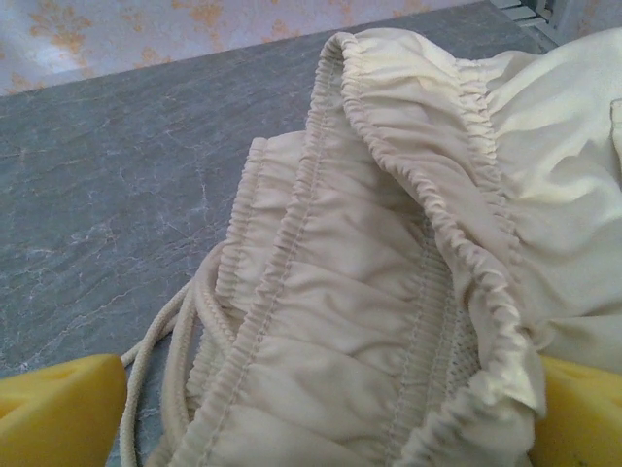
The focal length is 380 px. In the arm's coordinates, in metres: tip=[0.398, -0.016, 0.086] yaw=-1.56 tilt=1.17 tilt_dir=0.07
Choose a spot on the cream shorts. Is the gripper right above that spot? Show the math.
Cream shorts: pixel (388, 292)
Going straight down, the gripper lands at: (316, 373)
Offset right in the picture ~ 0.020 m
Offset up in the picture ~ 0.019 m
Picture right, in the arm's axes = (cos(yaw), sin(yaw)) = (cos(-1.56), sin(-1.56)) = (0.011, -1.000)
Picture up, in the arm's axes = (-sin(yaw), cos(yaw)) = (1.000, 0.011)
Move = offset right * picture right + offset up * picture up = 0.020 * (0.011, -1.000) + 0.019 * (1.000, 0.011) = (0.019, -0.020) m
Target = tip + move = (0.398, -0.016) + (0.019, -0.020) = (0.417, -0.036) m
Distance to move = sqrt(0.019**2 + (-0.020)**2) = 0.028 m
Lined up (within 0.02 m)? 0.028 >= 0.02, so no
